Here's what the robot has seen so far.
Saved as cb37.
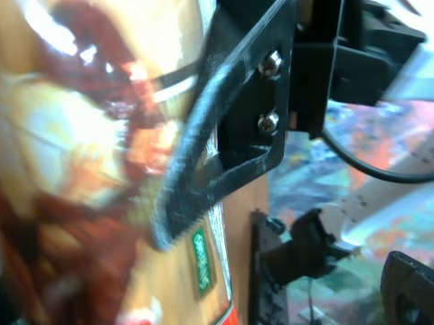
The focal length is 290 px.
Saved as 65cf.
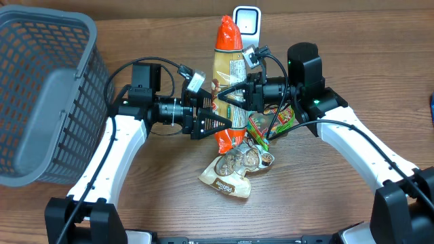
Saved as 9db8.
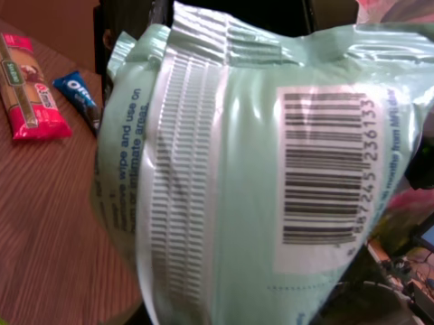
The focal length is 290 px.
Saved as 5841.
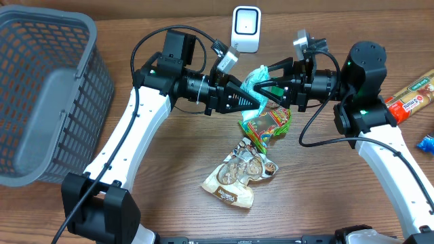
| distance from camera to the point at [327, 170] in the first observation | 105.0cm |
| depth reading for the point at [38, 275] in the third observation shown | 36.0cm |
